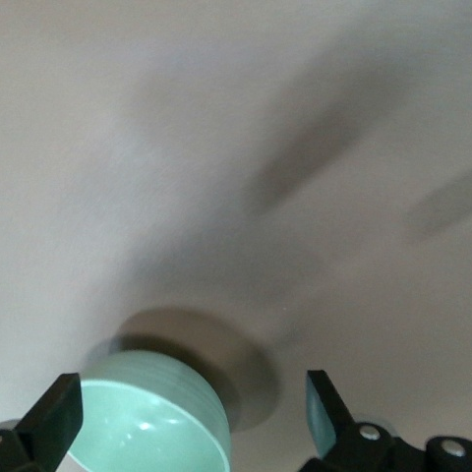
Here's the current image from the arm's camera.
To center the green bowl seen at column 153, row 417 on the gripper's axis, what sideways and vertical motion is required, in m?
left by 0.041, down by 0.100
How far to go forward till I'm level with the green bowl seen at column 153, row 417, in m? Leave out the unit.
0.129
